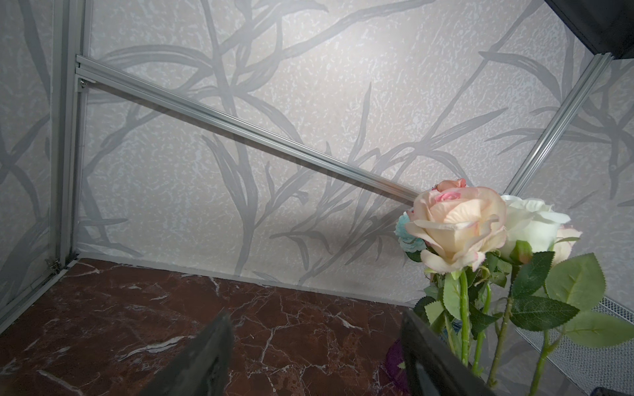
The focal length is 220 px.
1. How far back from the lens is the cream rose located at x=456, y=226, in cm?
Approximately 16.5 cm
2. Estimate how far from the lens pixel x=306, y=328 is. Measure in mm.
Approximately 585 mm
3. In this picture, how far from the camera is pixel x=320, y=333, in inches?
Approximately 23.1 in
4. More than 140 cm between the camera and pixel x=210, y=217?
No
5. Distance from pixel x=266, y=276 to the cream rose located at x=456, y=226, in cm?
Approximately 63.0 cm
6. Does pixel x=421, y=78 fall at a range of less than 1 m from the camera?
Yes
